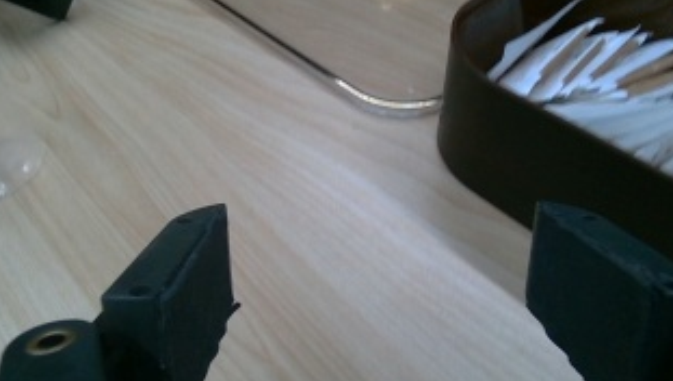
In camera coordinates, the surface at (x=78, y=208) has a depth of 22.7 cm.
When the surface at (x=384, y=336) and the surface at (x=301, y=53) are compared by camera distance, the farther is the surface at (x=301, y=53).
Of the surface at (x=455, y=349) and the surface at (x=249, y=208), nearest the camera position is the surface at (x=455, y=349).
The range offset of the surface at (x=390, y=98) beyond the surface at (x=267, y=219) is 4.6 cm.
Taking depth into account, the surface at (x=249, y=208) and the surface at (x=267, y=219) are 1.1 cm apart.
